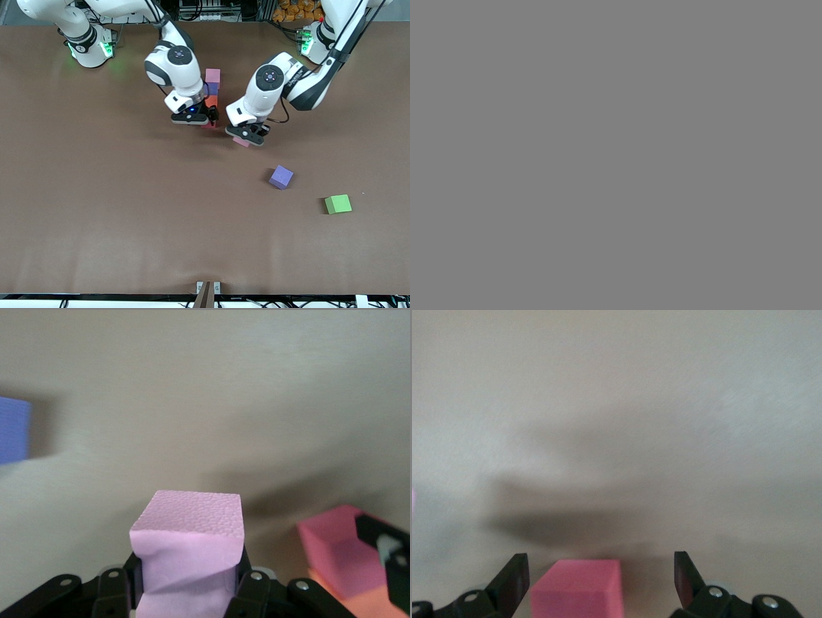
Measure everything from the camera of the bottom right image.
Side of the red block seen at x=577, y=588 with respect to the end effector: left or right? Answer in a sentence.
The side of the gripper that the red block seen at x=577, y=588 is on is the left.
